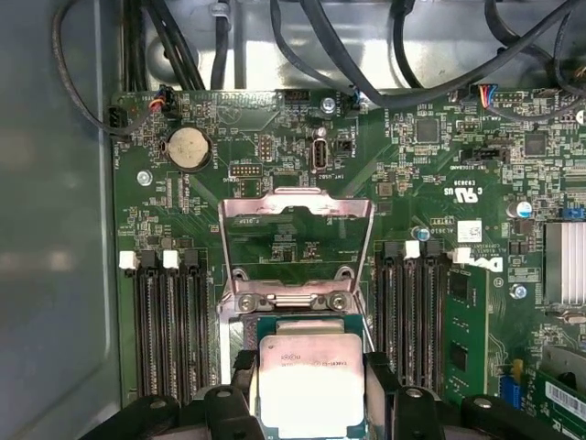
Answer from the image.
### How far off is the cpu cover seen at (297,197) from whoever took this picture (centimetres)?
Close to 13.7 cm.

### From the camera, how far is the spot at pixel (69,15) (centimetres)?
Estimated at 15.1 cm.

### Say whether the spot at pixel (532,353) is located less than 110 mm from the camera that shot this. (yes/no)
No

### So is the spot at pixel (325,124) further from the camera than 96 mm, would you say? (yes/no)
Yes

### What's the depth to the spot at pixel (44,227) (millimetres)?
Roughly 134 mm.

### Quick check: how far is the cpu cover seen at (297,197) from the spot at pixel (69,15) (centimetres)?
Looks like 12.4 cm.

